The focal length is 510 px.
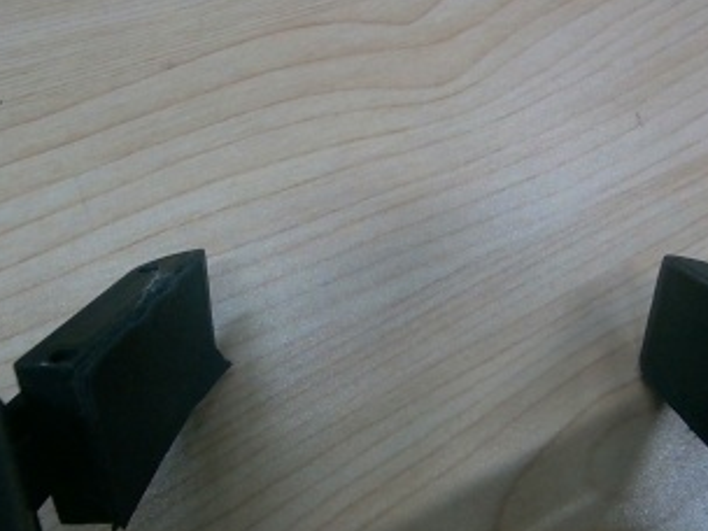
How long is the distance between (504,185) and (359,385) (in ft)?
0.186

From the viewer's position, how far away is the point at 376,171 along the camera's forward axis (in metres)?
0.119

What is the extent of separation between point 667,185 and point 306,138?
0.086m

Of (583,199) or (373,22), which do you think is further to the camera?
(373,22)

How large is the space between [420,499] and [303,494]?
2.0 centimetres

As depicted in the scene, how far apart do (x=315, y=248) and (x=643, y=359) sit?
7.0 centimetres

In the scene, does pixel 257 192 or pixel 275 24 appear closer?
pixel 257 192

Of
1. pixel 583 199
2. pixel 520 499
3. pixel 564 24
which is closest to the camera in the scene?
pixel 520 499

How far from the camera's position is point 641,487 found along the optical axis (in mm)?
86

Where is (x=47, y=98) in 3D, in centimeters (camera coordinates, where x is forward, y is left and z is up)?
(13.4, 7.9, 4.3)

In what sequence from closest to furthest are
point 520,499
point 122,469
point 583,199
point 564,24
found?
point 122,469, point 520,499, point 583,199, point 564,24

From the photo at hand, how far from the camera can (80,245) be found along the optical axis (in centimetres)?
11.4

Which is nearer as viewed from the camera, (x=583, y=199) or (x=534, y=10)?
(x=583, y=199)

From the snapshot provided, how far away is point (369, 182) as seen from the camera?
11.8 cm

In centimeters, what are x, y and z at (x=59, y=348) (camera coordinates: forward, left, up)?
(6.3, 3.6, -1.0)

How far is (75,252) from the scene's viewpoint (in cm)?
11.3

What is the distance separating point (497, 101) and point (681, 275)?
70 mm

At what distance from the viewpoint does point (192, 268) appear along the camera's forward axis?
8.3 cm

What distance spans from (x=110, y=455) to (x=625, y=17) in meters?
0.161

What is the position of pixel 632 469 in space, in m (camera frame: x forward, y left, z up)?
(0.088, -0.050, -0.037)

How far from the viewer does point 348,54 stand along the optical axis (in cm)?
13.6

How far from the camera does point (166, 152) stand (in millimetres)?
124

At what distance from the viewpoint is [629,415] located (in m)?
0.092
